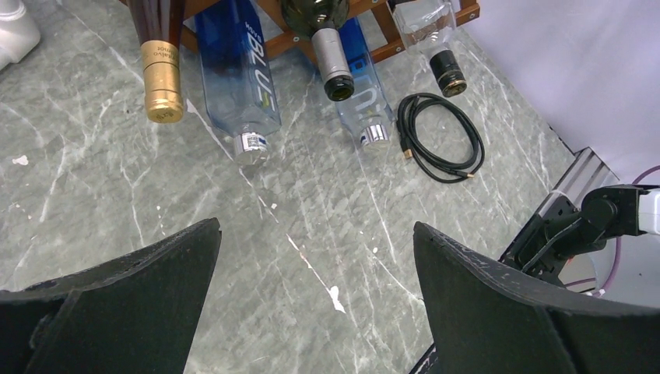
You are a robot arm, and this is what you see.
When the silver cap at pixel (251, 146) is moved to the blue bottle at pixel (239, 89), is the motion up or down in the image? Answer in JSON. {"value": "up"}
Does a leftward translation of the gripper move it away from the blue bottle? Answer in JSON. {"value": false}
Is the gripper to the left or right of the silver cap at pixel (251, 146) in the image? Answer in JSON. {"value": "right"}
